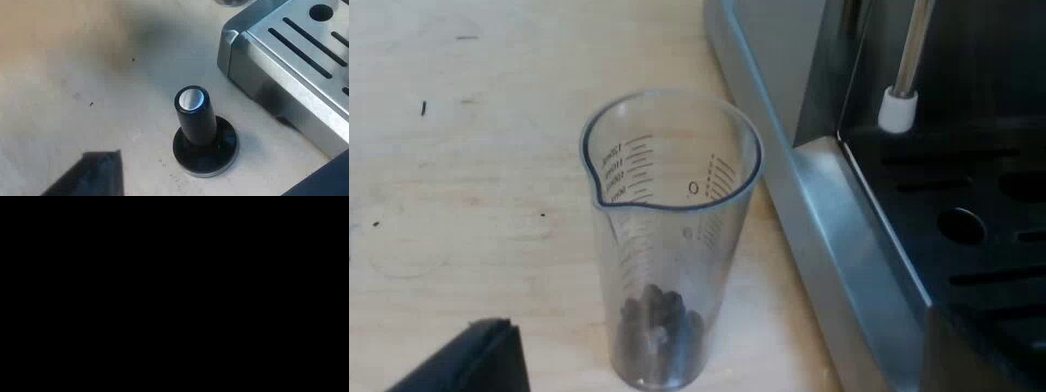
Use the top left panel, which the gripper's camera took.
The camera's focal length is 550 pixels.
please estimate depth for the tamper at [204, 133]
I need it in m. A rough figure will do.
0.40 m
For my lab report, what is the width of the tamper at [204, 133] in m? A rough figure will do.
0.05 m
